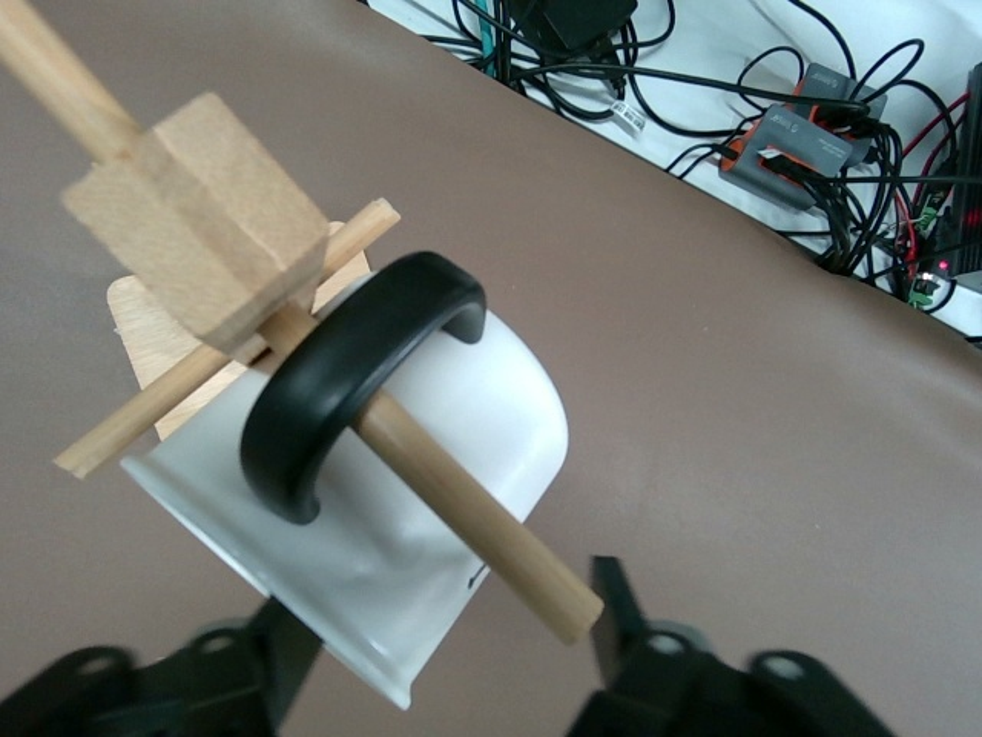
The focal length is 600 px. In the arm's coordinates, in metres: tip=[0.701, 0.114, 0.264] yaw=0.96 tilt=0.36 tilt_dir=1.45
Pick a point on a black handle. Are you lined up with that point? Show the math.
Black handle: at (346, 386)
Going straight down, the gripper lands at: (458, 600)
Gap right in the image ≈ -0.035 m
Gap up in the image ≈ 0.055 m
Image right, in the arm's axes = (cos(yaw), sin(yaw)) = (cos(0.96), sin(0.96)) = (0.574, 0.819)
Image up, in the arm's axes = (-sin(yaw), cos(yaw)) = (-0.819, 0.574)
Move = gap right * image right + gap up * image up = -0.035 * (0.574, 0.819) + 0.055 * (-0.819, 0.574) = (-0.065, 0.003) m
New position = tip + move = (0.701, 0.114) + (-0.065, 0.003) = (0.636, 0.117) m
Length of the move = sqrt((-0.065)^2 + 0.003^2) = 0.065 m
Lined up (within 0.02 m)? 0.065 >= 0.02, so no
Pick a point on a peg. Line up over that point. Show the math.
Peg: at (462, 515)
Going straight down, the gripper lands at: (458, 600)
Gap right in the image ≈ -0.015 m
Gap up in the image ≈ 0.032 m
Image right, in the arm's axes = (cos(yaw), sin(yaw)) = (cos(0.96), sin(0.96)) = (0.574, 0.819)
Image up, in the arm's axes = (-sin(yaw), cos(yaw)) = (-0.819, 0.574)
Move = gap right * image right + gap up * image up = -0.015 * (0.574, 0.819) + 0.032 * (-0.819, 0.574) = (-0.035, 0.006) m
New position = tip + move = (0.701, 0.114) + (-0.035, 0.006) = (0.666, 0.120) m
Length of the move = sqrt((-0.035)^2 + 0.006^2) = 0.036 m
Lined up to begin with (within 0.02 m)? 0.036 >= 0.02, so no
